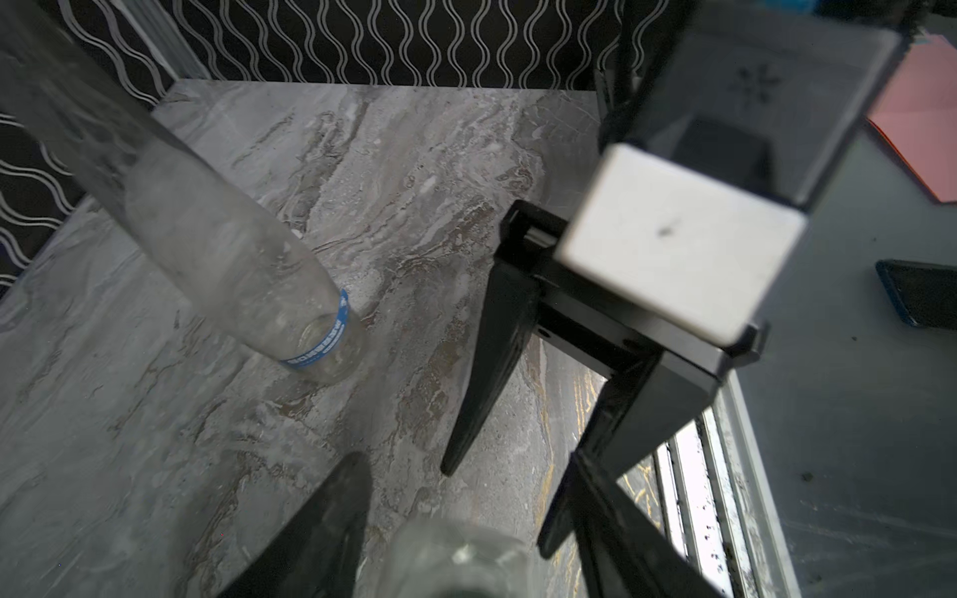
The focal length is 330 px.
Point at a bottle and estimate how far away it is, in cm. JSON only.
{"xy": [237, 262], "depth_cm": 18.7}
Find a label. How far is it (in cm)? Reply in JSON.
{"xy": [327, 343], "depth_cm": 26.8}
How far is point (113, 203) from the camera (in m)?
0.144
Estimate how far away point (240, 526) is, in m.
0.278
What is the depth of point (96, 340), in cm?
35.9
